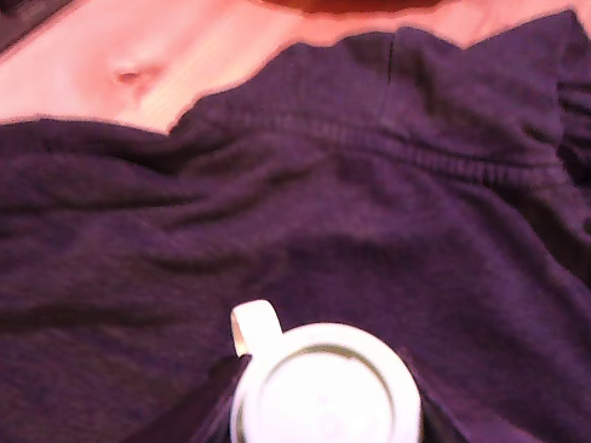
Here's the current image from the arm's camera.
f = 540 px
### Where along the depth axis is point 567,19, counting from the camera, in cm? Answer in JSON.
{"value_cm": 34.2}

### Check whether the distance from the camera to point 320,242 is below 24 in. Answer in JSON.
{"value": true}

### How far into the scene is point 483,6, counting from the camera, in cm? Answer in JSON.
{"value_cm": 44.6}

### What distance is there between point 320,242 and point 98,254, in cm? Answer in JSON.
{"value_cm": 10.8}

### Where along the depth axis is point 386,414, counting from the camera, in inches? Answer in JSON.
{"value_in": 3.8}

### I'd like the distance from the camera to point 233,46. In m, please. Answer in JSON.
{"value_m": 0.398}

